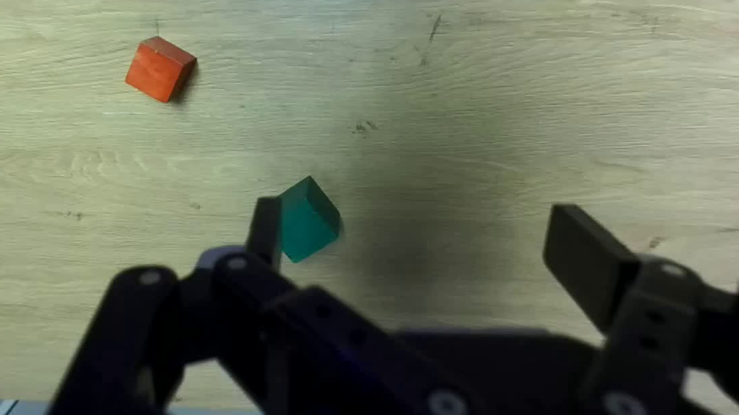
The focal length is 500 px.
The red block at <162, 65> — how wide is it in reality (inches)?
Roughly 1.7 in.

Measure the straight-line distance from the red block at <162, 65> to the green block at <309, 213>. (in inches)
Roughly 6.9 in.

